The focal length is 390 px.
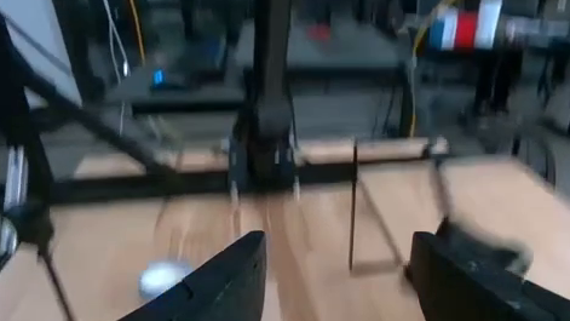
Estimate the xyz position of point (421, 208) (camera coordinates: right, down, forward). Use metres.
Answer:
(0.136, 0.048, 0.378)

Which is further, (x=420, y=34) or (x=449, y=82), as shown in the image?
(x=449, y=82)

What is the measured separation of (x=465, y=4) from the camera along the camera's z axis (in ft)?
8.059

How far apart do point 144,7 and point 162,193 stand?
3399 mm

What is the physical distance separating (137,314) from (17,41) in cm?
64.5

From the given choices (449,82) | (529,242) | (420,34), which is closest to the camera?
(529,242)

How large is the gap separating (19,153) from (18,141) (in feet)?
0.060

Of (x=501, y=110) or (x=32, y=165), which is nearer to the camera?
(x=32, y=165)

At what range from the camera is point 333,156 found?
0.795 metres

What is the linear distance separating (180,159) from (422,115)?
2.958 metres

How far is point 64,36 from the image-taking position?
11.126 ft

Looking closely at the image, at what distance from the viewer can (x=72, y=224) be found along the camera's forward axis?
0.623m

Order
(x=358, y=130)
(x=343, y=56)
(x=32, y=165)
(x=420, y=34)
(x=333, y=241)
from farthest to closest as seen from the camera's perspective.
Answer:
(x=358, y=130), (x=420, y=34), (x=343, y=56), (x=32, y=165), (x=333, y=241)

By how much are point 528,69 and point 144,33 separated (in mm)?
3647

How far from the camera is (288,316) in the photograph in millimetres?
449

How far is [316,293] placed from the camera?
1.574 ft

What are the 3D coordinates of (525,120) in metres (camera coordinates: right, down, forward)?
(2.062, -0.343, 3.230)

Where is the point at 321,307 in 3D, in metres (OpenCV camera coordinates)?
(0.044, 0.175, 0.460)

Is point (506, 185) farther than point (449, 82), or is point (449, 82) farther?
point (449, 82)

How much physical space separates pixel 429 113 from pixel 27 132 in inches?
129.80

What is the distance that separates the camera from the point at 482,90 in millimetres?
3277

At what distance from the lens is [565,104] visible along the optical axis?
3.472 meters

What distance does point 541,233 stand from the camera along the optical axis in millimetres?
337
